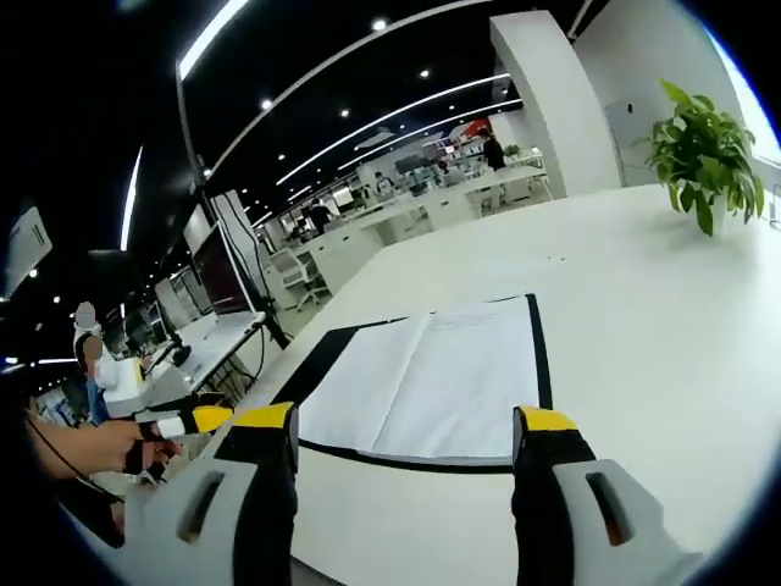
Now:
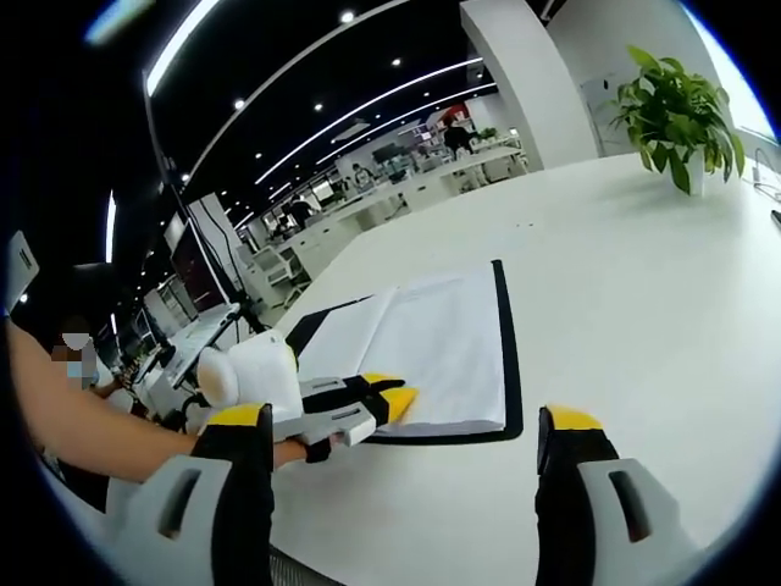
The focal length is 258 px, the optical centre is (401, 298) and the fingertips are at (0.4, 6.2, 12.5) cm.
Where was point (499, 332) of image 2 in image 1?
[535, 368]
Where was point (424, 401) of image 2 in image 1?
[463, 431]
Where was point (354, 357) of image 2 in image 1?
[391, 381]
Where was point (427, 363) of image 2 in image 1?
[466, 395]
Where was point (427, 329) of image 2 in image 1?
[464, 360]
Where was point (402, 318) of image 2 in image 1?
[437, 346]
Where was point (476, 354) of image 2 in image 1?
[514, 390]
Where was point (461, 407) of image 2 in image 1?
[502, 440]
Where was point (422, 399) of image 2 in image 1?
[462, 430]
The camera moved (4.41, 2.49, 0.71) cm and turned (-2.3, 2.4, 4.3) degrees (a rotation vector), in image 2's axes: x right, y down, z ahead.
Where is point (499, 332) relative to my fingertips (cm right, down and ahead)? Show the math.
In image 1: (535, 368)
Lens distortion: too large to triangulate
Depth ≈ 27.5 cm
Right of the camera ≈ 11.1 cm
Down from the camera ≈ 3.8 cm
Offset = (right, down, depth) − fingertips = (11.1, 3.8, 27.5) − (0.4, 6.2, 12.5) = (10.7, -2.4, 15.0) cm
Is that point where the fingertips would close? no
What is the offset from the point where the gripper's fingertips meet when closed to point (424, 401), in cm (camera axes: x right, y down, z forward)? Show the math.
In image 1: (463, 431)
Lens distortion: too large to triangulate
Depth ≈ 24.1 cm
Right of the camera ≈ 2.3 cm
Down from the camera ≈ 10.1 cm
Offset = (right, down, depth) − fingertips = (2.3, 10.1, 24.1) − (0.4, 6.2, 12.5) = (1.9, 3.9, 11.6) cm
Is that point where the fingertips would close? no
